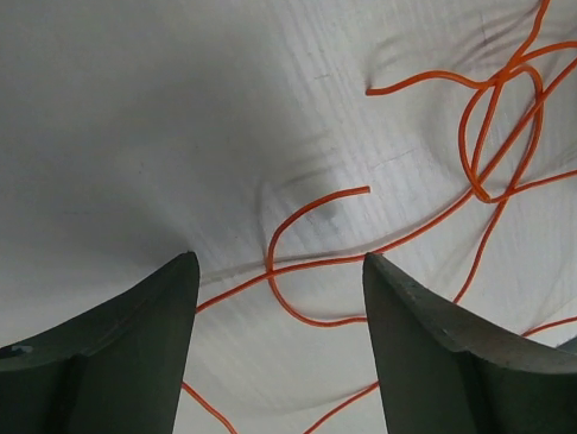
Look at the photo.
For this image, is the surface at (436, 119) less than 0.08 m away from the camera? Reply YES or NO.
NO

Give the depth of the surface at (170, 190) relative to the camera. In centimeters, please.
I'd say 13.4 cm.

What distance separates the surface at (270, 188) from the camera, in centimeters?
14.3 cm from the camera.

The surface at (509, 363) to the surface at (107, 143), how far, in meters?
About 0.104 m.

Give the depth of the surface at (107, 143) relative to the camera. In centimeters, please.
About 12.1 cm from the camera.

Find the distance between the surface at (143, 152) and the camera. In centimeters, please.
It's roughly 12.5 cm from the lens.

